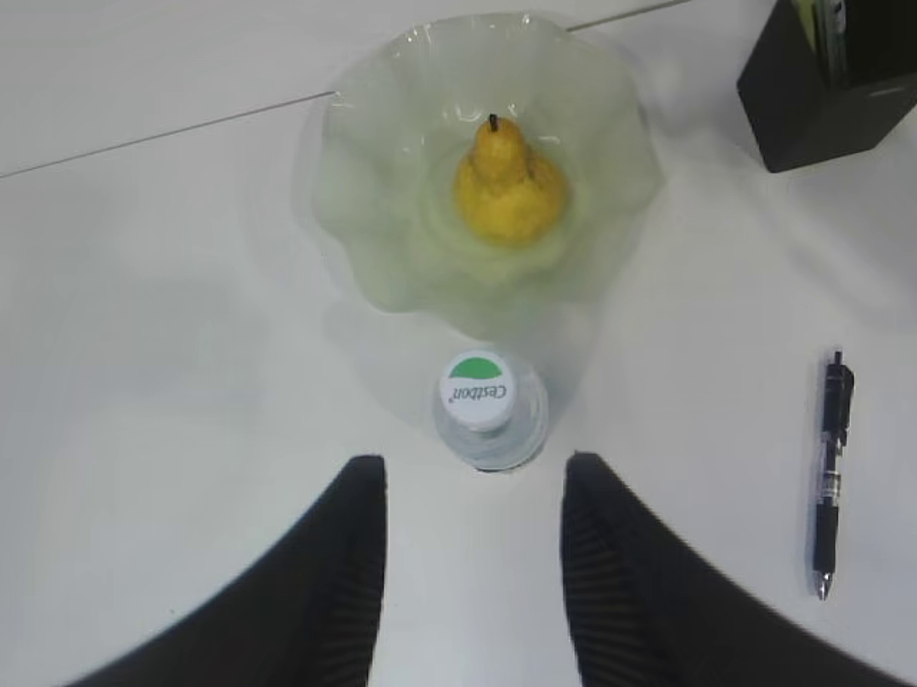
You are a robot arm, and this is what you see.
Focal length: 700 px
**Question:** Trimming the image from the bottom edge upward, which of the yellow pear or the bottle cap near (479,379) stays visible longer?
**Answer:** the yellow pear

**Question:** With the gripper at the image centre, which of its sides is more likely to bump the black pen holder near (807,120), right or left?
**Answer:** right

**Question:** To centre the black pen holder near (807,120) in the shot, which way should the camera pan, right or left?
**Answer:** right

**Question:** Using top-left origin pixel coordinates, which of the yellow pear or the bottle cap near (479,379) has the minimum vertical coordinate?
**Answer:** the yellow pear

